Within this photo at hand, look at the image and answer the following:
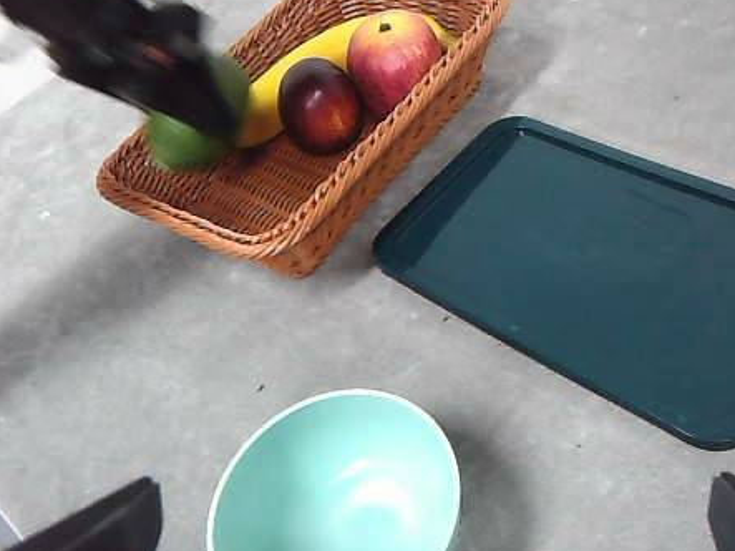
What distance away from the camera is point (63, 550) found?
98 mm

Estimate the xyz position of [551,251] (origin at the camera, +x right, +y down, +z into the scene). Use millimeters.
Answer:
(115, -15, 463)

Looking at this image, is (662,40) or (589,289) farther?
(662,40)

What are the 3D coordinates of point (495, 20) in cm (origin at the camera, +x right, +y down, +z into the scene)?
(9.1, -18.0, 53.6)

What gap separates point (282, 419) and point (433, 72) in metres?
0.267

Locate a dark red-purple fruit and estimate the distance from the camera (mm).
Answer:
(319, 105), 537 mm

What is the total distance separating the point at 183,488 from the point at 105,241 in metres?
0.246

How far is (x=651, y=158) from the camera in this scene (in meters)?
0.493

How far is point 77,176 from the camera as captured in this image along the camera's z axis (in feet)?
2.218

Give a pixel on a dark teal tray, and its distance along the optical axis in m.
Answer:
(621, 273), 0.436 m

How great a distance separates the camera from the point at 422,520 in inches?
14.57

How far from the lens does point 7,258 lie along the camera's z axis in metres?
0.629

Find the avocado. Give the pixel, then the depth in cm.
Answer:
[186,141], 54.2 cm

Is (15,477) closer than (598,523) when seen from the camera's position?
No

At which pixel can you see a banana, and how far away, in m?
[309, 48], 0.600 m

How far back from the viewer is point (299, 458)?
38.6cm

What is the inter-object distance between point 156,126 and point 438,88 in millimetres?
197

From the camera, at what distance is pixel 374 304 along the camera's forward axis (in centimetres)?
48.3

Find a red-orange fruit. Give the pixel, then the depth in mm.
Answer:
(392, 58), 528 mm

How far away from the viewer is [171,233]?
589 millimetres

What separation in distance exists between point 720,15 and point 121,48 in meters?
0.433

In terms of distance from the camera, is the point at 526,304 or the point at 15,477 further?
the point at 15,477
